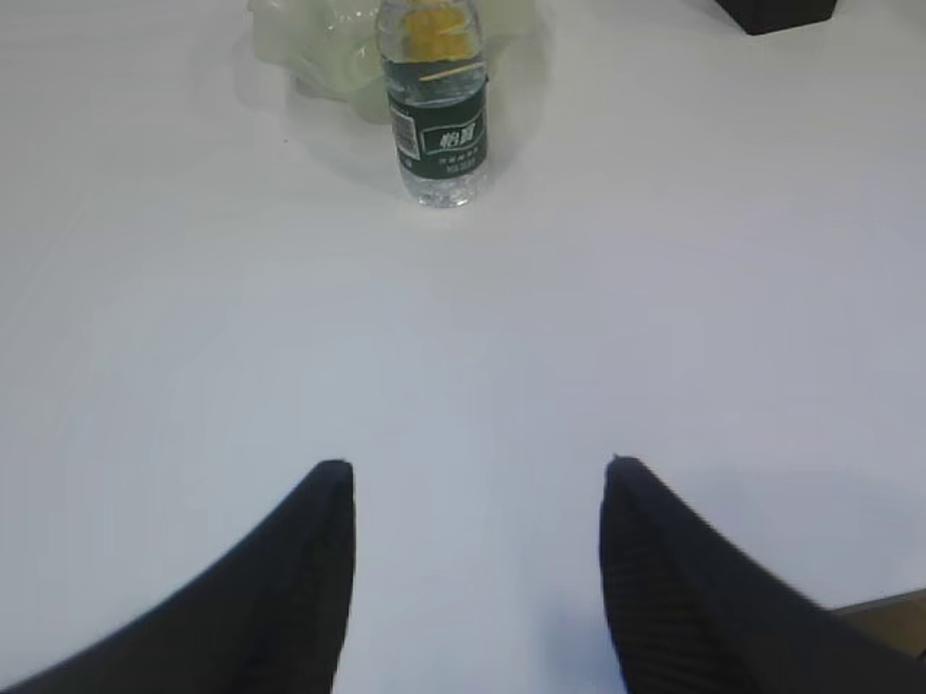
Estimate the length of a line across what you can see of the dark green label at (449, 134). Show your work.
Actual size ~ 5.4 cm
Endpoints: (397, 140), (485, 130)
Apparent size = sqrt((485 - 397)**2 + (140 - 130)**2) = 89 px
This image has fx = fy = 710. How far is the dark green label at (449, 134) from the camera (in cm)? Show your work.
Depth = focal length * actual size / apparent size = 710 * 5.4 / 89 = 43.1 cm
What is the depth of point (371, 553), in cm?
33.4
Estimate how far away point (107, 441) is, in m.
0.378
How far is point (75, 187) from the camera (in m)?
0.504
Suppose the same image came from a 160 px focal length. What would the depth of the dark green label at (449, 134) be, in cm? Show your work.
Depth = focal length * actual size / apparent size = 160 * 5.4 / 89 = 9.7 cm
